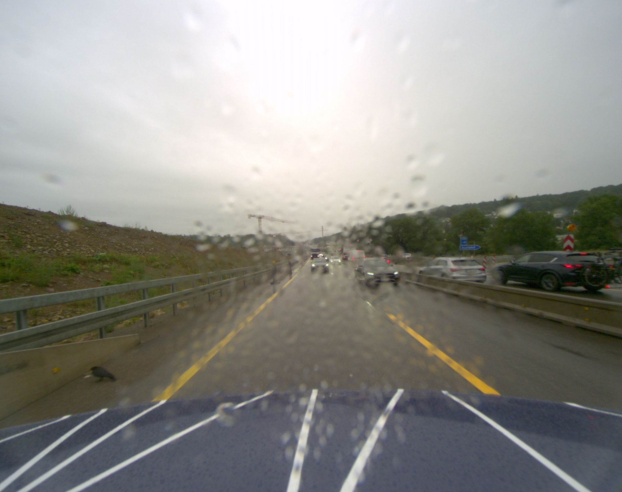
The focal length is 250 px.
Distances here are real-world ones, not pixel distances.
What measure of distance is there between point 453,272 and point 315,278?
10768 mm

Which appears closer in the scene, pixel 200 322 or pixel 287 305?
pixel 200 322

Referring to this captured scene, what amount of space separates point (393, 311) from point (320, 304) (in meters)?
2.69

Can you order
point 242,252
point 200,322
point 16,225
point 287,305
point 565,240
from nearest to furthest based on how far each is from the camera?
point 200,322 → point 287,305 → point 16,225 → point 565,240 → point 242,252

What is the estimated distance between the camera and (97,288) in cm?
1003

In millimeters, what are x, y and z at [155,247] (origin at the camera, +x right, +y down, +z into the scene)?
(-12102, 168, 20049)

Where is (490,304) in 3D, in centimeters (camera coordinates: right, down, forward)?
(539, 177, 738)

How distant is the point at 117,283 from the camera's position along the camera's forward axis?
10.9 m

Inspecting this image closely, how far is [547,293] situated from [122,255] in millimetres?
21392

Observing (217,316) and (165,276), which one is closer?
(217,316)

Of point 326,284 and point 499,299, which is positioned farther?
point 326,284

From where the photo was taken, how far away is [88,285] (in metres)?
10.0

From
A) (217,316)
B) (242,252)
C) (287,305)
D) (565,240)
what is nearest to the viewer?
(217,316)

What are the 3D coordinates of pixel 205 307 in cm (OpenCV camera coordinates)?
(-408, 237, 972)

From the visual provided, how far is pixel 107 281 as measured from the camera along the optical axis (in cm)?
1111

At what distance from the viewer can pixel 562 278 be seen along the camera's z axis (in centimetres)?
952

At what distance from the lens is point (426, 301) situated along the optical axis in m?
9.00

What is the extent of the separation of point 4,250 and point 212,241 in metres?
27.1

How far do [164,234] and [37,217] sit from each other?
38.1ft

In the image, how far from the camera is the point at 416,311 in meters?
7.36

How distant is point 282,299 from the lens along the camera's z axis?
1050cm

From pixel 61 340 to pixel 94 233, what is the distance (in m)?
14.7

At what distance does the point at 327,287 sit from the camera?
14.1 meters
